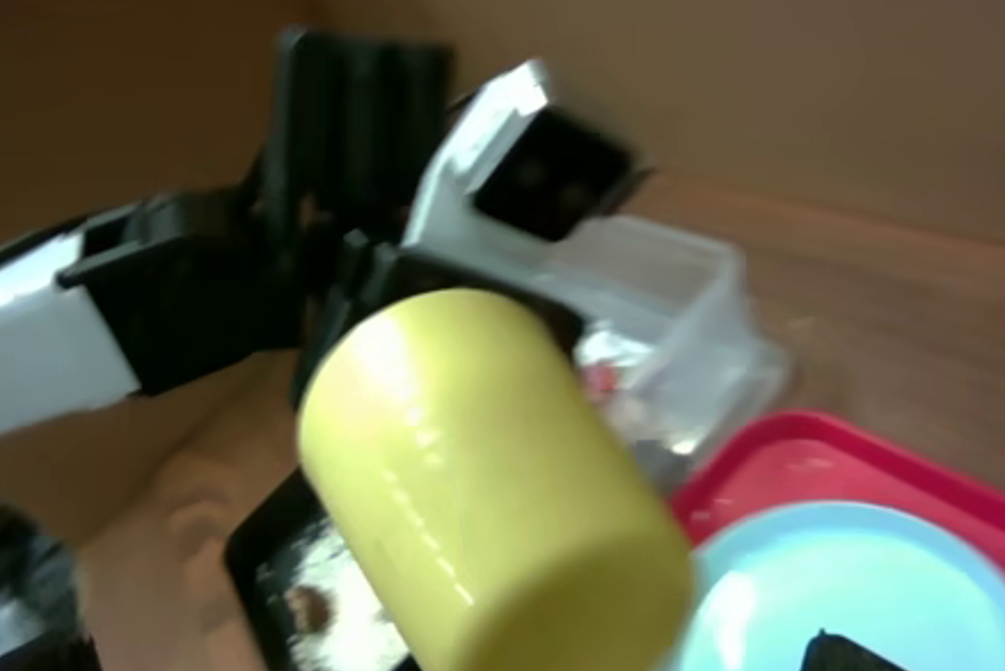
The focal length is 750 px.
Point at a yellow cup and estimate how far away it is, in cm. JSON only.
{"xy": [495, 509], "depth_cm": 13.9}
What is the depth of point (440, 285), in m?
0.227
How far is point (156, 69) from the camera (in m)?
0.783
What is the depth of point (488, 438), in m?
0.147
